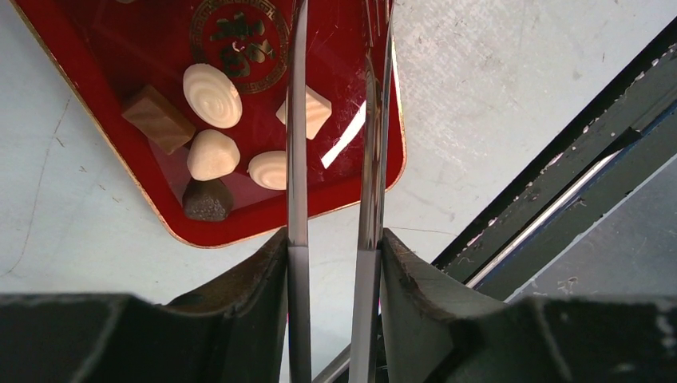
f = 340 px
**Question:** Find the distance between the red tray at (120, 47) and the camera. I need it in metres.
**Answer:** 0.178 metres

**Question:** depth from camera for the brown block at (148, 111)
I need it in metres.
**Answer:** 0.185 metres

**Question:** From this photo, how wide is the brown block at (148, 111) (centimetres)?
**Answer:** 2.2 centimetres

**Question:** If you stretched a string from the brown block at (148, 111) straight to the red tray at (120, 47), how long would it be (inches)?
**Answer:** 1.4 inches

